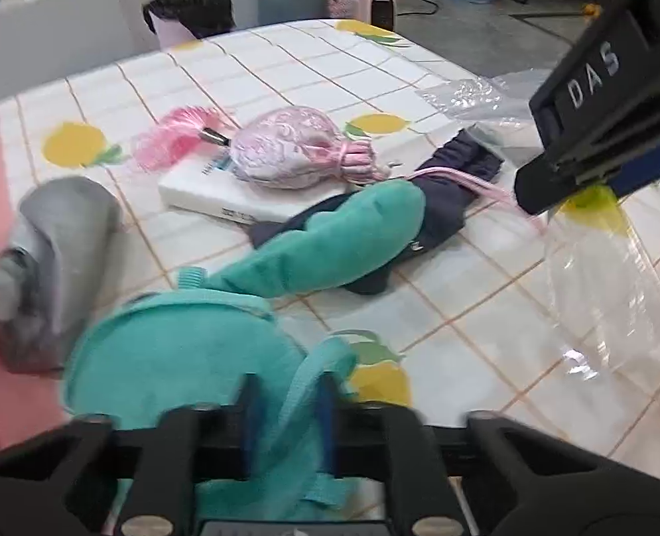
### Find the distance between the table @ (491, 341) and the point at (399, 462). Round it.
The point at (399, 462) lies at a distance from the table @ (491, 341) of about 0.15 m.

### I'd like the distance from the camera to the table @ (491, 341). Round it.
Measured from the camera, the table @ (491, 341) is 0.22 m away.

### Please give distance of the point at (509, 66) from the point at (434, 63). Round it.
The point at (434, 63) lies at a distance from the point at (509, 66) of about 1.31 m.

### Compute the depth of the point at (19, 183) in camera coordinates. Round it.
The picture puts the point at (19, 183) at a depth of 0.28 m.

